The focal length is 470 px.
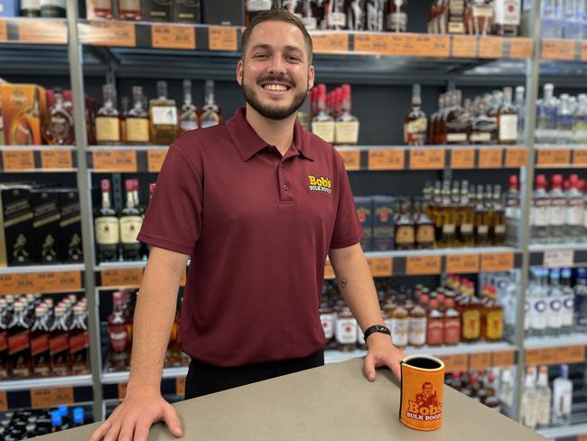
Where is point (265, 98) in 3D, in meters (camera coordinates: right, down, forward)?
(-0.08, -0.34, 1.31)

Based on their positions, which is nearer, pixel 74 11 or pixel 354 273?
pixel 354 273

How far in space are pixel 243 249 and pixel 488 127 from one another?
1.79 meters

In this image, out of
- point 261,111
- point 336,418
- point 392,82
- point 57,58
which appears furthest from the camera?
point 392,82

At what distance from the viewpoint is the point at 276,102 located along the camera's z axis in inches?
51.6

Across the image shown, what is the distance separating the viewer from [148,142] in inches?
88.2

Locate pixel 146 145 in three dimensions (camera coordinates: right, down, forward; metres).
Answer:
(-0.70, -0.36, 2.24)

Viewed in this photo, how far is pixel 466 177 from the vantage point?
3.04m

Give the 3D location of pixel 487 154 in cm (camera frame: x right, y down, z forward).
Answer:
(98, -34, 237)

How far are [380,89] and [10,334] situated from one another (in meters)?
2.42

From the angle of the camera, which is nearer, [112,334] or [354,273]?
[354,273]

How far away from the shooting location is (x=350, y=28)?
236 cm

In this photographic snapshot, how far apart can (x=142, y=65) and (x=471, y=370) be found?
8.81 feet

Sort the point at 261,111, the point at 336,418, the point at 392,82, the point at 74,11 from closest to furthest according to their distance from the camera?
the point at 336,418 < the point at 261,111 < the point at 74,11 < the point at 392,82

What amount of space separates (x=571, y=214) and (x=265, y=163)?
82.1 inches

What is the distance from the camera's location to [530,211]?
8.35 feet

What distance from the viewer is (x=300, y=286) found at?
1.37 metres

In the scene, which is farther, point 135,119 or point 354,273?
point 135,119

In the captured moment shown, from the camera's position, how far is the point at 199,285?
4.46ft

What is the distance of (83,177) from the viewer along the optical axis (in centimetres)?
206

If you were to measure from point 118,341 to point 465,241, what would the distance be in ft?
6.22

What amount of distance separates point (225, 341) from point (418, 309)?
1470 mm

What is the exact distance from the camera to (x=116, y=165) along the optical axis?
2057 millimetres
